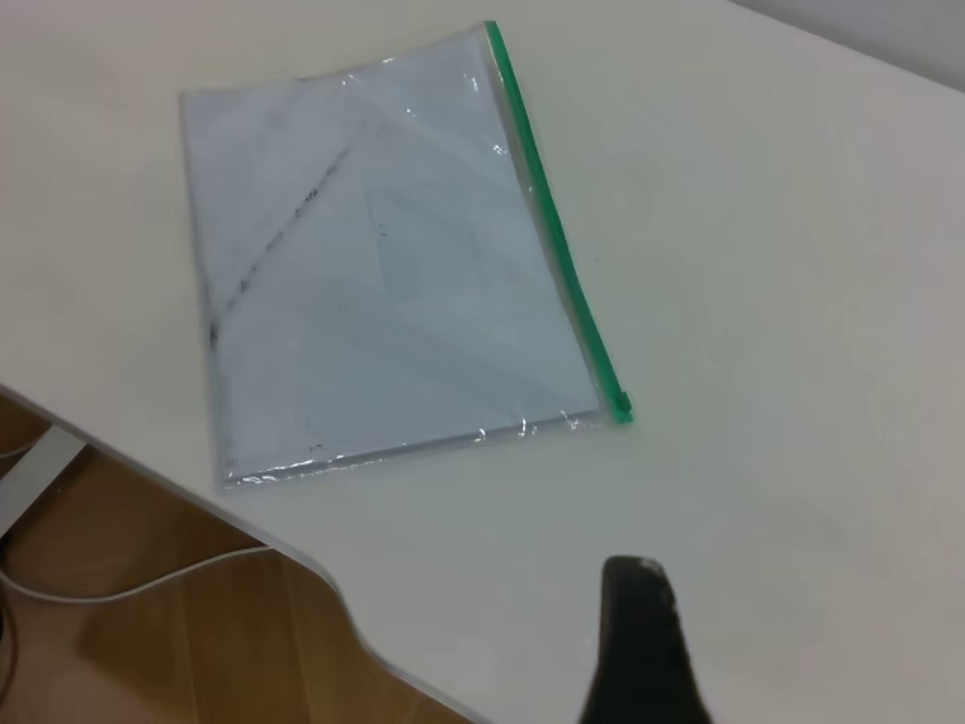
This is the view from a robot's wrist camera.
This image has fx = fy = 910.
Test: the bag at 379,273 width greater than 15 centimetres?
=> Yep
